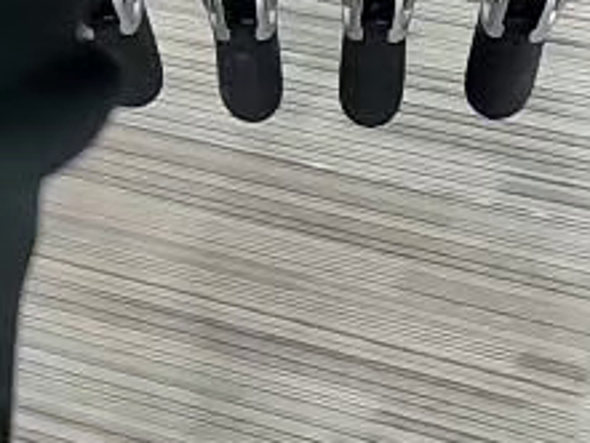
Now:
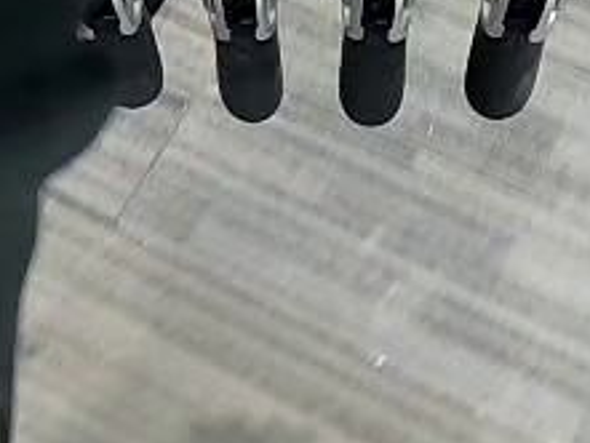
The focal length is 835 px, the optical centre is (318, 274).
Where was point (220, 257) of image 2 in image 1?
[160, 114]
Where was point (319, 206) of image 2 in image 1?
hidden
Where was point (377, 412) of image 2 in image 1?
[326, 208]
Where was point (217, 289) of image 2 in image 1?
[164, 141]
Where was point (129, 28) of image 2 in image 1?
on the gripper
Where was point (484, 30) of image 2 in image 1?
on the gripper
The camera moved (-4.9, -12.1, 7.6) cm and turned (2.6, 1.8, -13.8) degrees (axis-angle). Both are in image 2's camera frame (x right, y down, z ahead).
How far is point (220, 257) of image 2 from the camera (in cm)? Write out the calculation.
Match in image 1: (160, 114)
Lens distortion: small
Corrected for the turn = (160, 114) rotated by (-2.6, -1.8, 13.8) degrees = (173, 116)
Shift in y = 116 - 257 = -141 px
Pixels from centre = 116 - 274 = -158 px
Depth = (focal length · move down - pixels from centre · move ahead) / shift = (835 · (-12.1) - (-158) · 7.6) / (-141) = (-10103.5 - (-1200.8)) / (-141) = -8902.7 / (-141) = 63.1 cm
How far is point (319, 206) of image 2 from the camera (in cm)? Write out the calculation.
Match in image 1: hidden, so can't triangulate
Depth by eye ≈ 64.7 cm
